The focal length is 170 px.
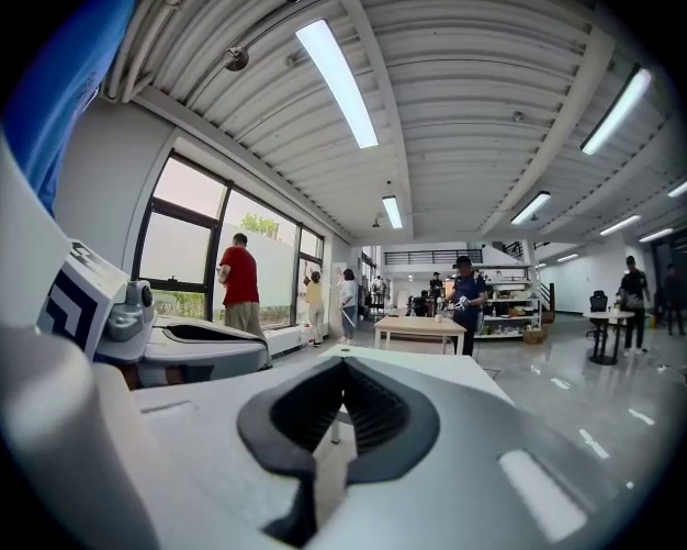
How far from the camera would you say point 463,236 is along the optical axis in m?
3.676

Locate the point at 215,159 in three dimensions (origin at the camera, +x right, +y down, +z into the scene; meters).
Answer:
(-1.556, -1.407, 1.491)

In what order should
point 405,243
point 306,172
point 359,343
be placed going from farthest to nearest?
point 405,243, point 359,343, point 306,172

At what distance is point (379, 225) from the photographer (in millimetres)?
3232

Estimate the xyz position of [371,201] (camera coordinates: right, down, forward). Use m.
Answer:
(0.525, -1.387, 2.962)

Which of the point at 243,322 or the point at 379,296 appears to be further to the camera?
the point at 379,296

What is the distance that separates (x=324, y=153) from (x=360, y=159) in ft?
1.587

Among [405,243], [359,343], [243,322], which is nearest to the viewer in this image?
[243,322]

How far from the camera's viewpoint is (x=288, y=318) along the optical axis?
122.37 inches

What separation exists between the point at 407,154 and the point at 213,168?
2.522 metres

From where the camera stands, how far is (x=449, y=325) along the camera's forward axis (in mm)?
1671

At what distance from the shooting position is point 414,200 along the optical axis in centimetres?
276.9

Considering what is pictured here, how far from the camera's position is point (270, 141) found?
5.335 feet

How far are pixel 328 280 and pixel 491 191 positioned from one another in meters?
3.728

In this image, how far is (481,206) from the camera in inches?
99.62

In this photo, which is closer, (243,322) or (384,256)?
(243,322)

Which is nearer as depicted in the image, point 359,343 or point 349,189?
point 349,189

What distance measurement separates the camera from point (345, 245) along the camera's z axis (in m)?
4.587

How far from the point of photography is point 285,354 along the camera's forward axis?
99.06 inches

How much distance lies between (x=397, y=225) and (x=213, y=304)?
332.3 centimetres

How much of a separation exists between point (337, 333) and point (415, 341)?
1819 millimetres

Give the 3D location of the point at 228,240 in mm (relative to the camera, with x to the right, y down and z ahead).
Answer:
(-1636, -489, 2084)

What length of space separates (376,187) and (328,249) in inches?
76.54
